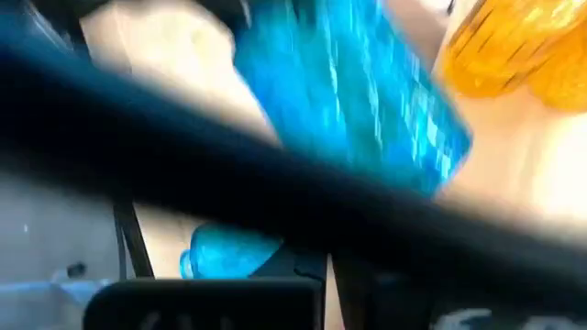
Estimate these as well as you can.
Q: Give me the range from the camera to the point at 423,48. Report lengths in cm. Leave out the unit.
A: 30.5
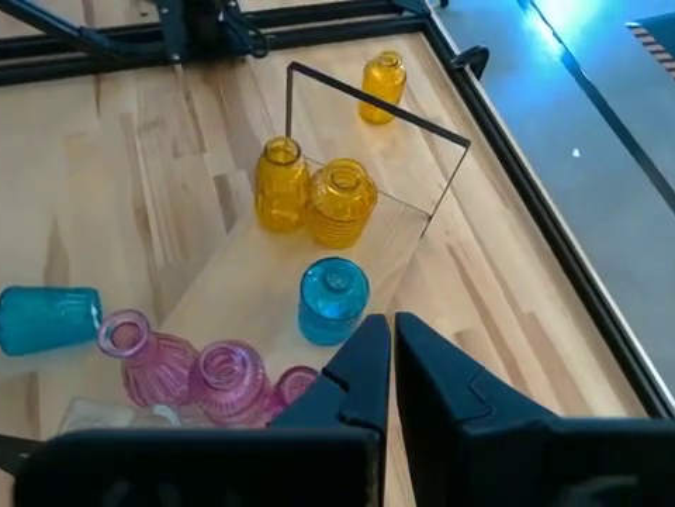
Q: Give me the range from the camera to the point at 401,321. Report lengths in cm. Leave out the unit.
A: 9.9
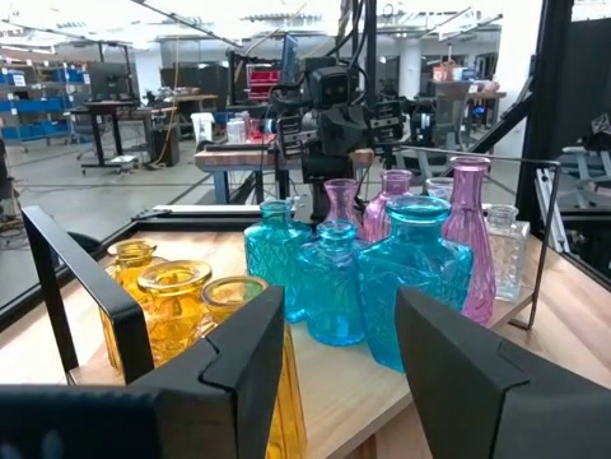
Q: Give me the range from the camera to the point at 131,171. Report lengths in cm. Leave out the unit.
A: 518.3
